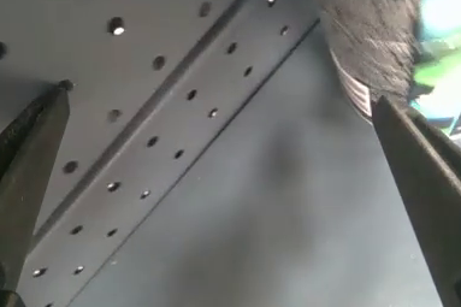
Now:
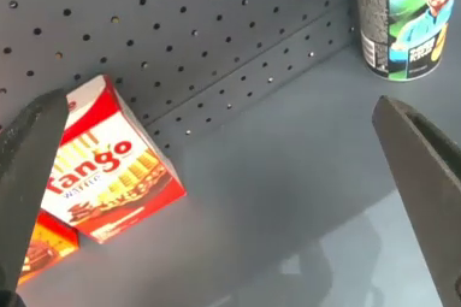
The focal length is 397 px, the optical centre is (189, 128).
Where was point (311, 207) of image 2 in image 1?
out of view
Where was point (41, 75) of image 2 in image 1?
out of view
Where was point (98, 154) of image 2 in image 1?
out of view
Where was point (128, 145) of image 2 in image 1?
out of view
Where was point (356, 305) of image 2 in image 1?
out of view
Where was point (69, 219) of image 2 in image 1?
out of view
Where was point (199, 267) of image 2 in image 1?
out of view
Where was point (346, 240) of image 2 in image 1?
out of view
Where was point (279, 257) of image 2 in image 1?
out of view
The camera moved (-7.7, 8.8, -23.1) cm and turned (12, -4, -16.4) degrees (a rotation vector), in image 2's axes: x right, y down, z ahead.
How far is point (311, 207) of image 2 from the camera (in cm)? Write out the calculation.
In image 1: out of view, so can't triangulate
Estimated depth ~ 34.0 cm
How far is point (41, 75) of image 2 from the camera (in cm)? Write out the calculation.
In image 1: out of view, so can't triangulate
Estimated depth ~ 30.4 cm
